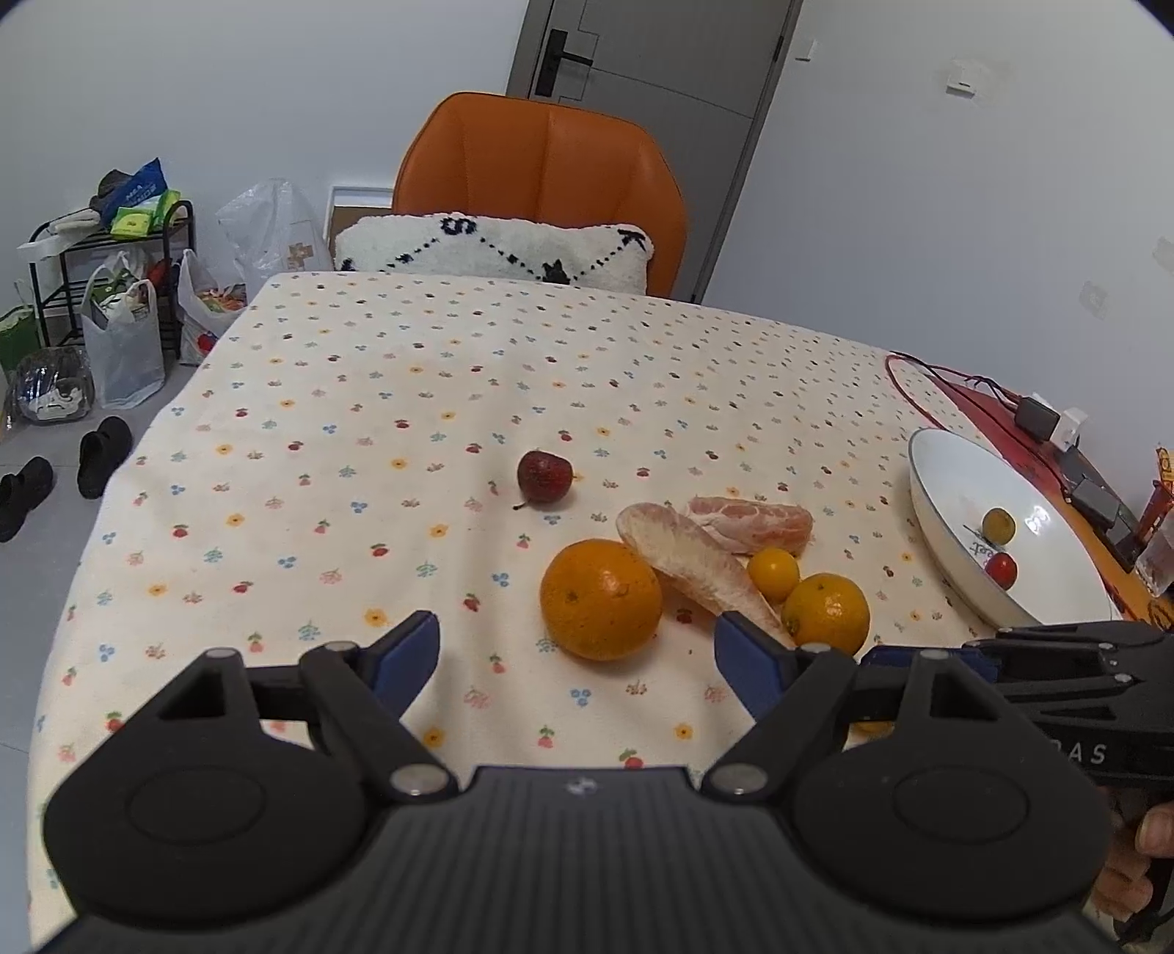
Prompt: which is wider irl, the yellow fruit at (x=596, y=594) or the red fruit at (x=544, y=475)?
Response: The yellow fruit.

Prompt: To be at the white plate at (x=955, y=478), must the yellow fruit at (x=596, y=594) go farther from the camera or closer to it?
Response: Farther.

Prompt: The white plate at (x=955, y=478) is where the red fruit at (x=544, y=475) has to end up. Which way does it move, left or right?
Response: Right.

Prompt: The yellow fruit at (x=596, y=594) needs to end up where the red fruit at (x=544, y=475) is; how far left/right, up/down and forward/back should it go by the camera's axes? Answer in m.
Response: Left by 0.021 m, up by 0.041 m, forward by 0.063 m.

